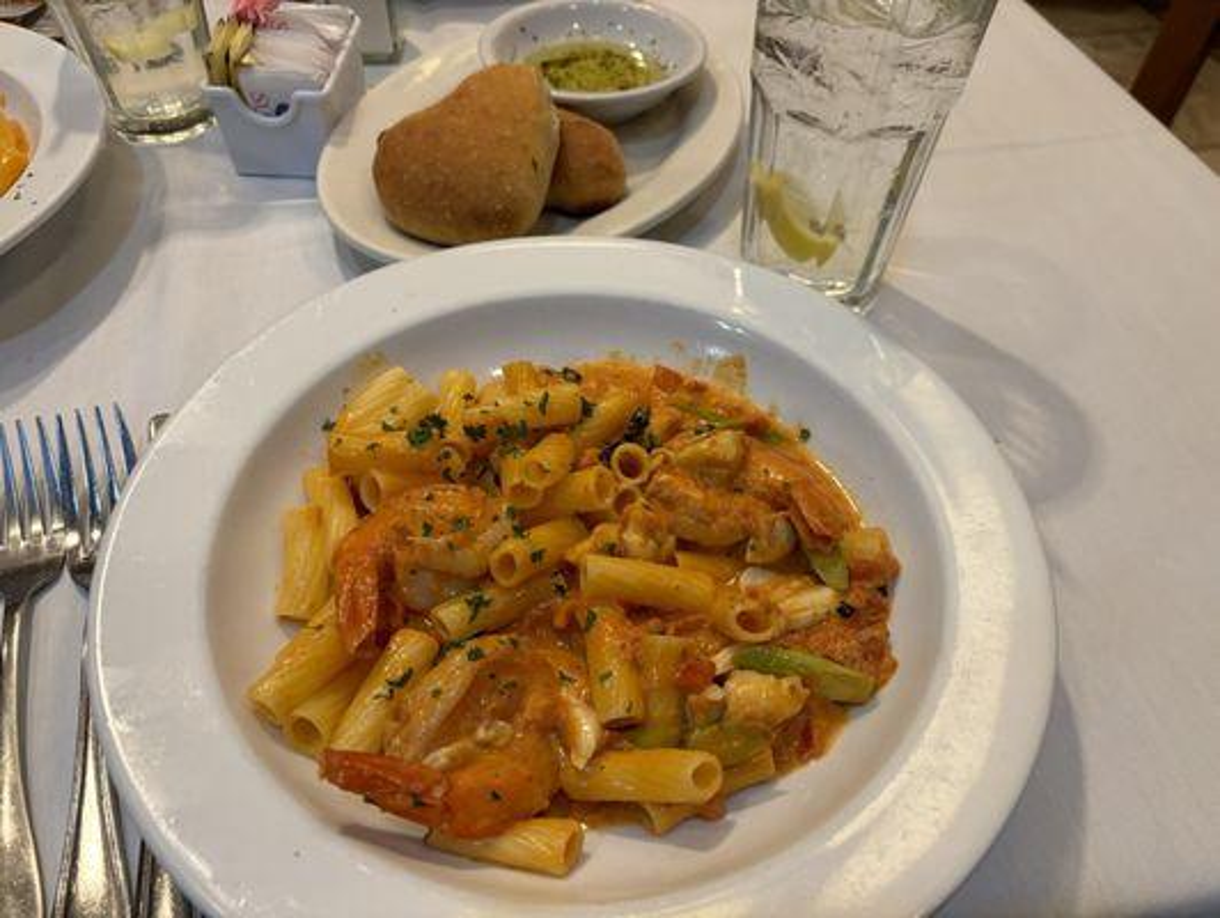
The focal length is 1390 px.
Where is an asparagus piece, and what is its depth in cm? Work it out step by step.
Location: (810, 668)
Edge pixels: (739, 650), (874, 689)
Span in the image = √((874 - 739)² + (689 - 650)²) = 141 px
Real span ≈ 4.4 cm
Distance from the camera = focal length · real span / span in the image = 1390 · 4.4 / 141 = 43.4 cm
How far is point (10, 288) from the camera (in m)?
0.581
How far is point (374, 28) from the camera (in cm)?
68.0
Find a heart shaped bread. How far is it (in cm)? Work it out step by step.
Location: (471, 159)
Edge pixels: (393, 223), (549, 97)
Span in the image = √((549 - 393)² + (223 - 97)²) = 201 px
Real span ≈ 8.2 cm
Distance from the camera = focal length · real span / span in the image = 1390 · 8.2 / 201 = 56.7 cm
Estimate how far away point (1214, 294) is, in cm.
57.5
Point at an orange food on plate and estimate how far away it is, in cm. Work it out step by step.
Location: (569, 607)
Edge pixels: (280, 616), (890, 584)
Span in the image = √((890 - 280)² + (616 - 584)²) = 611 px
Real span ≈ 19.8 cm
Distance from the camera = focal length · real span / span in the image = 1390 · 19.8 / 611 = 45.0 cm
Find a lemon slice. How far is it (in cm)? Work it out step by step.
Location: (796, 219)
Edge pixels: (751, 168), (831, 255)
Span in the image = √((831 - 751)² + (255 - 168)²) = 118 px
Real span ≈ 4.9 cm
Distance from the camera = focal length · real span / span in the image = 1390 · 4.9 / 118 = 57.7 cm
